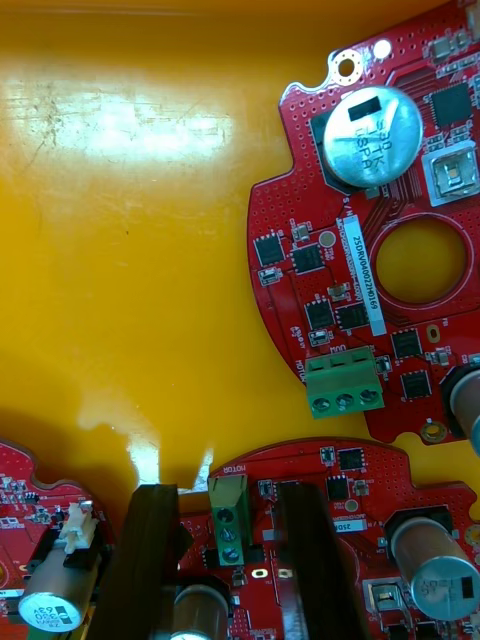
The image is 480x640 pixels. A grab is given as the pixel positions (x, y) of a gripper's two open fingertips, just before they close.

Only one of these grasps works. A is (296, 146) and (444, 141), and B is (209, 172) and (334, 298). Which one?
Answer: A

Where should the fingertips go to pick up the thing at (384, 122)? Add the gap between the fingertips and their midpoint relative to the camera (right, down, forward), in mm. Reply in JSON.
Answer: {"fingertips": [[299, 70], [433, 215]], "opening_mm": 39, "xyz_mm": [27, -33, 76]}

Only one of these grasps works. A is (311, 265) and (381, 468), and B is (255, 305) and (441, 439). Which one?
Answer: A

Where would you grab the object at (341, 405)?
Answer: [[323, 313], [357, 430]]

